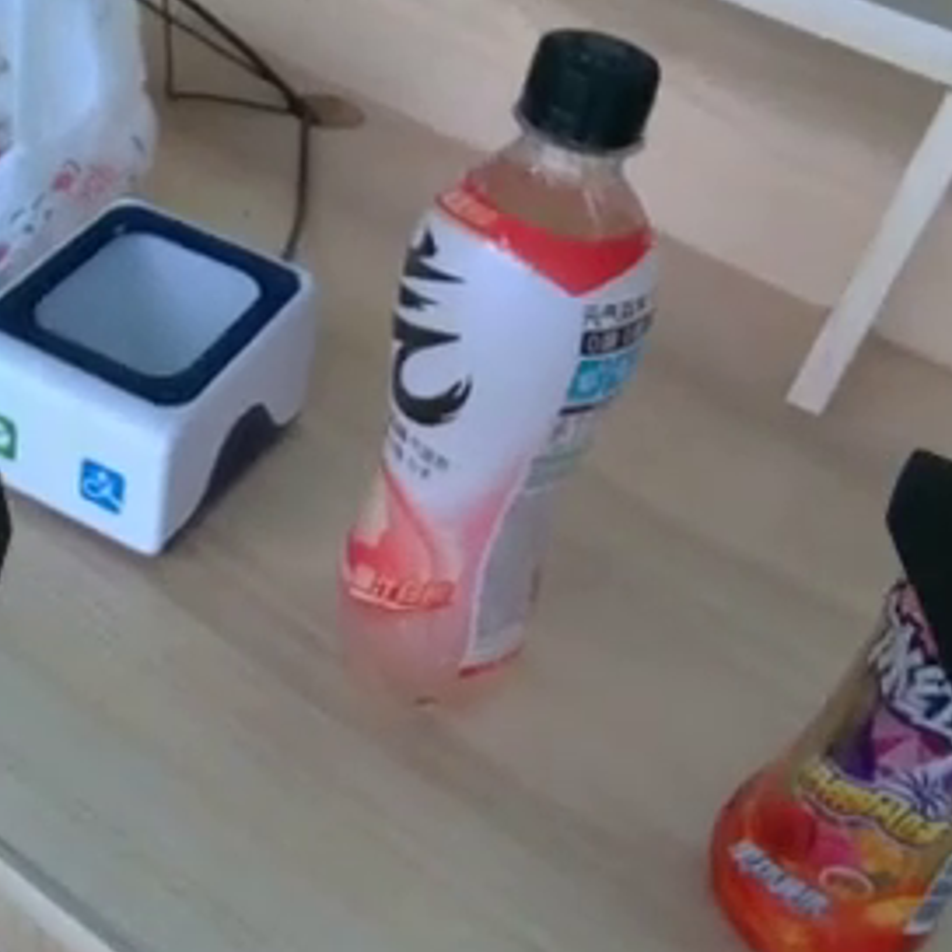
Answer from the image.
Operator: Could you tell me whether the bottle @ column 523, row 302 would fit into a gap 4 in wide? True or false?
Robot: true
